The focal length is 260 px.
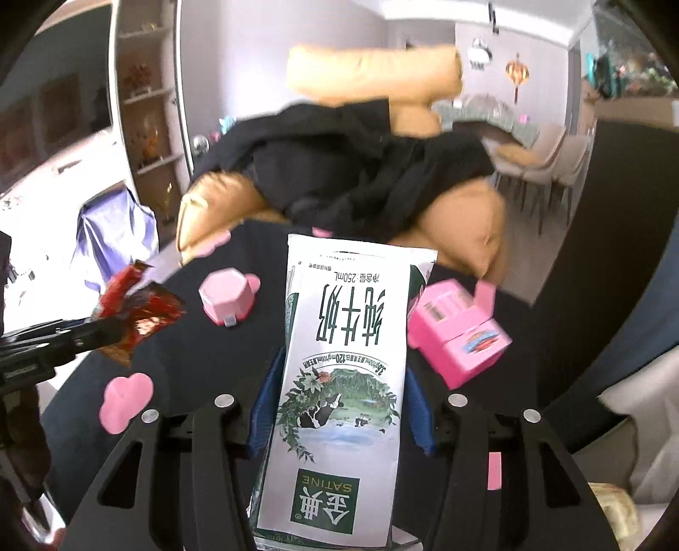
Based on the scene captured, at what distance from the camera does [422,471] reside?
0.179m

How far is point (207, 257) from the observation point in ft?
1.278

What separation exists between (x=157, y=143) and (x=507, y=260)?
77.12 inches

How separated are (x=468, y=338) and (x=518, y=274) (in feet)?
4.474

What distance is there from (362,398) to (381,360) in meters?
0.017

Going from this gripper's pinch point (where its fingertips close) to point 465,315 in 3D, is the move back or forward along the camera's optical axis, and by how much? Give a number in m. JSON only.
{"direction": "forward", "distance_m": 0.126}

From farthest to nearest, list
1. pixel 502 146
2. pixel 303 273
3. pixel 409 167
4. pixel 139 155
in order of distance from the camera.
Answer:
1. pixel 502 146
2. pixel 139 155
3. pixel 409 167
4. pixel 303 273

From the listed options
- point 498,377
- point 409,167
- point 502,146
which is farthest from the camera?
point 502,146

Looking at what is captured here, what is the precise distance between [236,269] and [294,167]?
0.253 m

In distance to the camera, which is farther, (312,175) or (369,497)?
(312,175)

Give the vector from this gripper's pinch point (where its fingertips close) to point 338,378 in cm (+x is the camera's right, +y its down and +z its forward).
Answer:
(-0.2, 0.0, -3.1)

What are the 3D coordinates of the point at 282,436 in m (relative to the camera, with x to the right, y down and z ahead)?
(-0.022, 0.057, 0.086)

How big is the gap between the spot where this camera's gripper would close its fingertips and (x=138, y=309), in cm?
14.9

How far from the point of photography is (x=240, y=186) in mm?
557

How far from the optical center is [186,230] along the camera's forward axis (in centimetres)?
51.2

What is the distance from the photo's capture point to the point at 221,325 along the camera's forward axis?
29.3 cm

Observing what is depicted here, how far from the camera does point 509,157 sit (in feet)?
4.860

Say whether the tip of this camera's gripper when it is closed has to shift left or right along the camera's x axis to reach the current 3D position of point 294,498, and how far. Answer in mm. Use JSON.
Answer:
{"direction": "left", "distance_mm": 18}

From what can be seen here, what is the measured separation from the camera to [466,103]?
1897mm

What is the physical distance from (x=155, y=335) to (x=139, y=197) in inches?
61.45

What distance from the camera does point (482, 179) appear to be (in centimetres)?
39.9

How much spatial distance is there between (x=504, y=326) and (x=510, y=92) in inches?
163.94

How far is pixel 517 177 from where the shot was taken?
1.410m

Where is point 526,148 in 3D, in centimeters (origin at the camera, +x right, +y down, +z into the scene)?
(147.1, -107.6, 146.0)

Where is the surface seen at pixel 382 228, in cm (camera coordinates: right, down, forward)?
(8.5, -11.3, 50.3)

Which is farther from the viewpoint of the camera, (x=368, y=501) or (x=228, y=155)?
(x=228, y=155)
